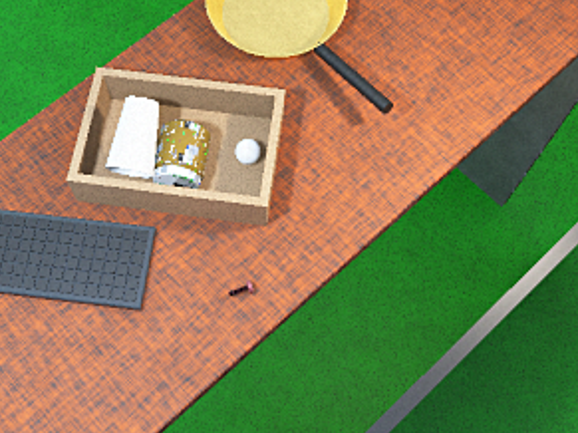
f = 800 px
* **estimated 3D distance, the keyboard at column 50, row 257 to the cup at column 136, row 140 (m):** 0.2
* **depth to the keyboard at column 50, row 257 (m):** 1.2
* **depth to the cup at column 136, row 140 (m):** 1.2
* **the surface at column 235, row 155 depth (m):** 1.3
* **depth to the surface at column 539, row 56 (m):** 1.4
